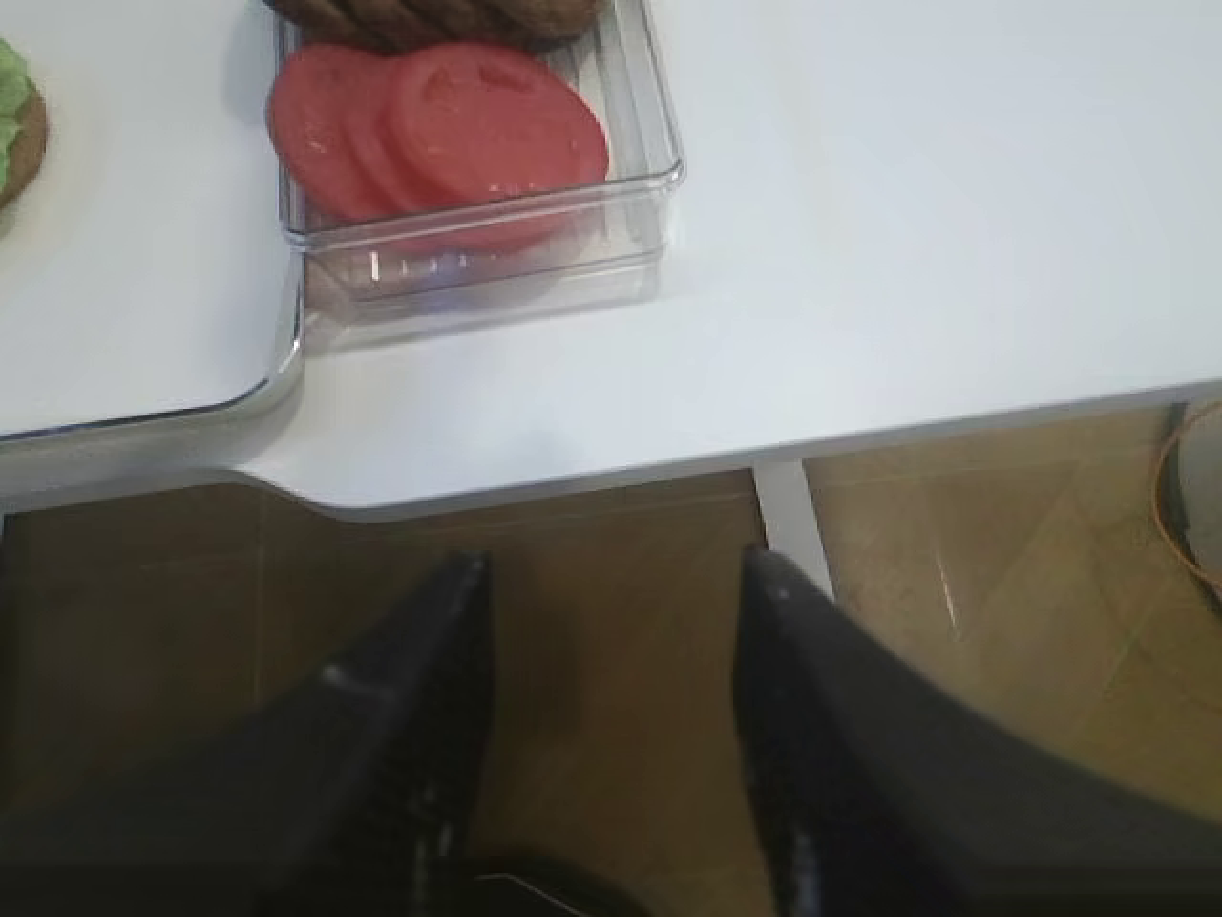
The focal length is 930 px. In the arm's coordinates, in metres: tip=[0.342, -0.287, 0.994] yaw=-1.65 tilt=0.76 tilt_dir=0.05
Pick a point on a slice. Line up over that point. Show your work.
Slice: pixel (316, 86)
Where the gripper would land: (714, 787)
Error right in the picture ≈ -0.117 m
Error up in the picture ≈ 0.214 m
Picture right, in the arm's axes = (cos(yaw), sin(yaw)) = (cos(-1.65), sin(-1.65)) = (-0.079, -0.997)
Picture up, in the arm's axes = (-sin(yaw), cos(yaw)) = (0.997, -0.079)
Move = error right × picture right + error up × picture up = -0.117 × (-0.079, -0.997) + 0.214 × (0.997, -0.079) = (0.223, 0.100) m
New position = tip + move = (0.342, -0.287) + (0.223, 0.100) = (0.565, -0.187) m
Length of the move = √(0.223² + 0.100²) = 0.244 m
Lined up before the move (within 0.02 m)? 0.244 ≥ 0.02, so no
